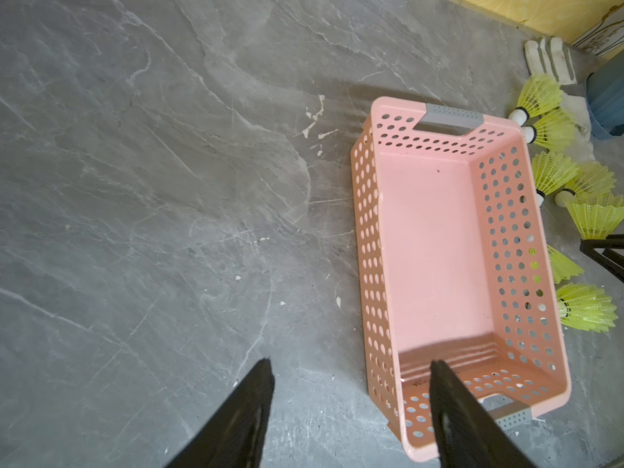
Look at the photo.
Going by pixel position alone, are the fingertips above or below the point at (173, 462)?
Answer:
The fingertips appear above the point at (173, 462) in the photo.
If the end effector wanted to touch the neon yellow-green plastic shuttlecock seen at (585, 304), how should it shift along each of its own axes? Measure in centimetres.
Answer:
The gripper should go 32.8 centimetres to the right, 16.4 centimetres down and 21.2 centimetres forward.
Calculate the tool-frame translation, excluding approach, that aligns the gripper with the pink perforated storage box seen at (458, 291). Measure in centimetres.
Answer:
To line the gripper up with the pink perforated storage box seen at (458, 291) in its own frame, it should move 14.7 centimetres to the right and 13.9 centimetres down.
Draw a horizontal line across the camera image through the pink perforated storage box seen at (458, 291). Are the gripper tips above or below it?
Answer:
In the camera image, the gripper tips are below the pink perforated storage box seen at (458, 291).
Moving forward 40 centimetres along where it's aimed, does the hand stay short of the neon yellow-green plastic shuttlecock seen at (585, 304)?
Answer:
no
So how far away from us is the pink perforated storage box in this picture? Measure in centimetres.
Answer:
I'd say 34.4 centimetres.
